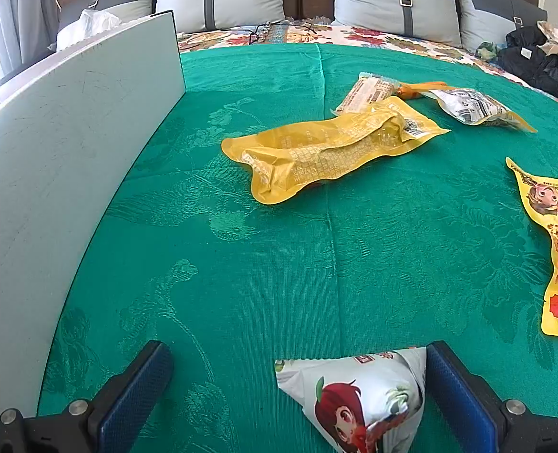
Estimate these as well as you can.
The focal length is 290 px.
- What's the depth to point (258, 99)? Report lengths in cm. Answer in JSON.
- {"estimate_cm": 26.2}
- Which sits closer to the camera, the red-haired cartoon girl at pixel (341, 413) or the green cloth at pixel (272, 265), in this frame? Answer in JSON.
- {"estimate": "red-haired cartoon girl"}
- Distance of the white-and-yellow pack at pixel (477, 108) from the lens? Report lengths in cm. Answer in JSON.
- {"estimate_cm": 22.1}
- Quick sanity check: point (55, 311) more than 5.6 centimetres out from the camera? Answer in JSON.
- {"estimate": true}
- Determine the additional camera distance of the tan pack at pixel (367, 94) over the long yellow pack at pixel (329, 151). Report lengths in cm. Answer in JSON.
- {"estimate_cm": 7.3}
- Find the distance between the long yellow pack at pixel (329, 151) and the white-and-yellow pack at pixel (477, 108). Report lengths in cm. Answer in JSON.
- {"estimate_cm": 18.8}
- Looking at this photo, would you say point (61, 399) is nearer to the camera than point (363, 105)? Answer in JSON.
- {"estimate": true}
